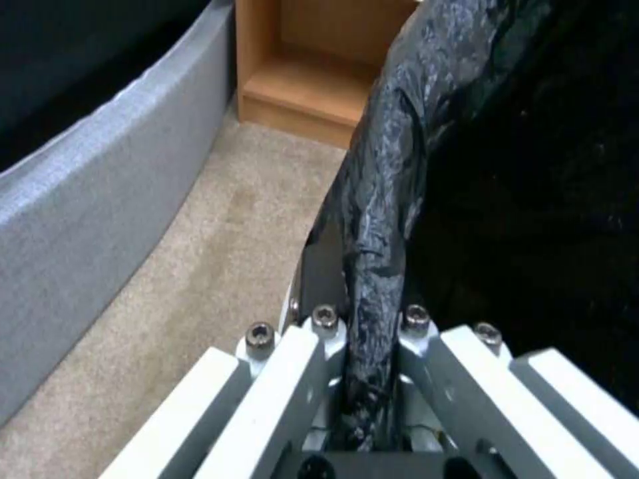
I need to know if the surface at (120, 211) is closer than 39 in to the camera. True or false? true
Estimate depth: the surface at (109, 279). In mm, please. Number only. 455
